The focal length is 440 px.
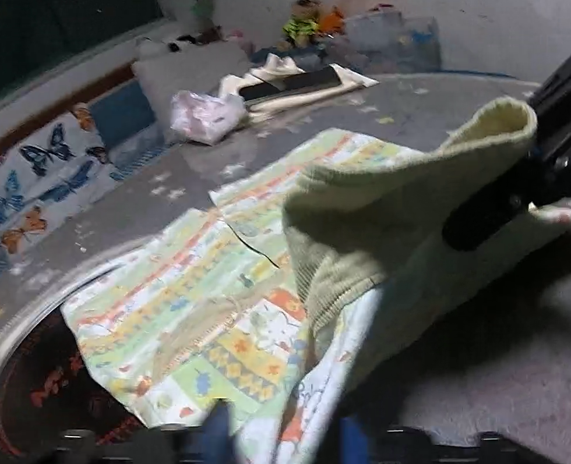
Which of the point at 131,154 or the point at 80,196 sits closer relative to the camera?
the point at 80,196

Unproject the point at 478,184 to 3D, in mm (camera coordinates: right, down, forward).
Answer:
(71, -20, 149)

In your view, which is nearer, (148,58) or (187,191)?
(187,191)

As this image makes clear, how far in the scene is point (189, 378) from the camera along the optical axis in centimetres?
21.8

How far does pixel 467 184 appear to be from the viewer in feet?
0.485

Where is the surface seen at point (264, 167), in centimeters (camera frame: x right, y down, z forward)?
(-2.3, -7.3, 48.2)

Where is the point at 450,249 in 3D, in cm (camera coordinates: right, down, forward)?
(7.2, 0.6, 18.0)

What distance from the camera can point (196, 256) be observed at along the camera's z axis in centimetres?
36.1

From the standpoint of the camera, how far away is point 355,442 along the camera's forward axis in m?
0.103

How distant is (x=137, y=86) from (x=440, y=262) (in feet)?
6.743

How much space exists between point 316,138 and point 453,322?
31.1 centimetres

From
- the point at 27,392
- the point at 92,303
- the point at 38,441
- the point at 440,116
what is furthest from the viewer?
the point at 440,116

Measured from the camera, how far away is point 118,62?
2454 mm

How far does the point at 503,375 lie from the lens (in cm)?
17.8

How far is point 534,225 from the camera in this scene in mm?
201

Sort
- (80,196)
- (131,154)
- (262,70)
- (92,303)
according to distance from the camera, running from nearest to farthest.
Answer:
(92,303) → (262,70) → (80,196) → (131,154)

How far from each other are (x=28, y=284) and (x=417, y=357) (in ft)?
1.455

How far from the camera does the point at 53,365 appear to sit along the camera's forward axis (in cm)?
30.1

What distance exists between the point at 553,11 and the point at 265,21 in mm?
1520

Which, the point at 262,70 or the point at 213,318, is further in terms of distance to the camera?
the point at 262,70

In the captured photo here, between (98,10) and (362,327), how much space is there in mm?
3082

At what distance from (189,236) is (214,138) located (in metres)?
0.271

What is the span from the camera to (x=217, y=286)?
12.02 inches
